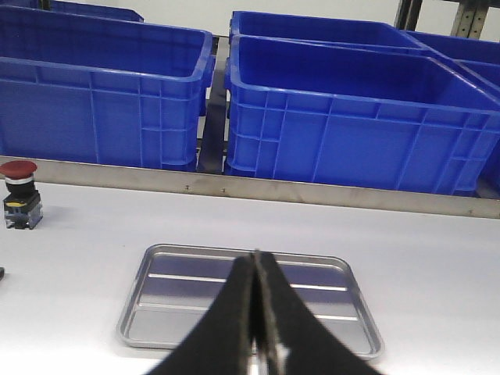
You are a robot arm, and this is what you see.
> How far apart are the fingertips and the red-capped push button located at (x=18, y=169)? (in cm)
About 42.0 cm
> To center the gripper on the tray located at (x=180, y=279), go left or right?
Left
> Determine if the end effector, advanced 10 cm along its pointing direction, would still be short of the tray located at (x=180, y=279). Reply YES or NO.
YES
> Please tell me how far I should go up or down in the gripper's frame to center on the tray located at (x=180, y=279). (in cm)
17.2 cm down
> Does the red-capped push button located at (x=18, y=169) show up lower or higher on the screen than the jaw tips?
Higher
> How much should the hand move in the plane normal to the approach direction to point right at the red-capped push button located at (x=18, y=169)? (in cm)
26.6 cm to the left / 7.4 cm down
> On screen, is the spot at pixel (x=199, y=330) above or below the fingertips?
Below
